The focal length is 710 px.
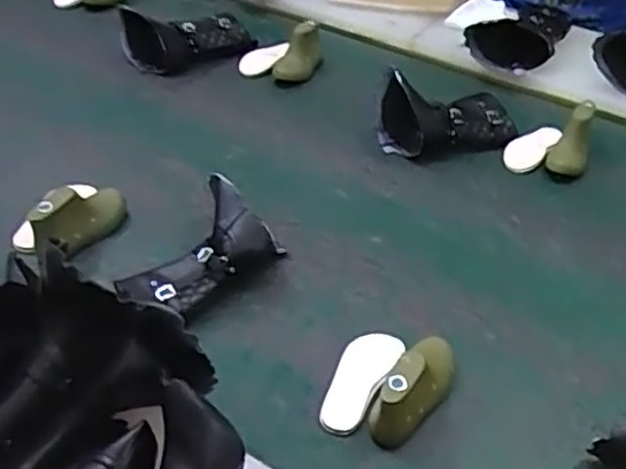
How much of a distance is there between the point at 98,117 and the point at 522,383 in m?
0.721

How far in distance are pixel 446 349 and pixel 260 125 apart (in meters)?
0.550

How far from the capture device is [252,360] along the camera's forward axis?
2.503 ft

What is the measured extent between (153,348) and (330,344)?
0.786ft

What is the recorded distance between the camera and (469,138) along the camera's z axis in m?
1.069

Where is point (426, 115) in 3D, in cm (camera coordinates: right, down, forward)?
(16.6, -17.4, 103.2)

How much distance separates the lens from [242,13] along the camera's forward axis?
1.397 meters

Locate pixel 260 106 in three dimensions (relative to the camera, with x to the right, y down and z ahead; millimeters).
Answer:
(-86, -211, 1167)

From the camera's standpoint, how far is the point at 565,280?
2.913 ft

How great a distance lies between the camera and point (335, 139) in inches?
43.33

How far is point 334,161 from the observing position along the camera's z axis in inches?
40.65

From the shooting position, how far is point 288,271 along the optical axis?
86.4 cm

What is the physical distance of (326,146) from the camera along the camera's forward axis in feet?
3.530

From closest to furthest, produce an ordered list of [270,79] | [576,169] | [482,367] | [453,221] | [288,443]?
[288,443] < [482,367] < [453,221] < [576,169] < [270,79]

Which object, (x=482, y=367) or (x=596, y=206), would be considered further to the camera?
(x=596, y=206)

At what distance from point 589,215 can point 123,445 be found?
725 mm

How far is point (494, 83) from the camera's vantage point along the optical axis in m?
1.203

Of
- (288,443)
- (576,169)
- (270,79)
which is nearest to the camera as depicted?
(288,443)

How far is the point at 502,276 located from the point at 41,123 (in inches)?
27.54

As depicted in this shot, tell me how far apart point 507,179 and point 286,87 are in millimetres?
397

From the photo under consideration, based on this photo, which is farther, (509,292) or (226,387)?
(509,292)

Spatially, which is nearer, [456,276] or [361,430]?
[361,430]

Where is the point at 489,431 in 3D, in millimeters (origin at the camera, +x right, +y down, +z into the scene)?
(179, 200, 715)
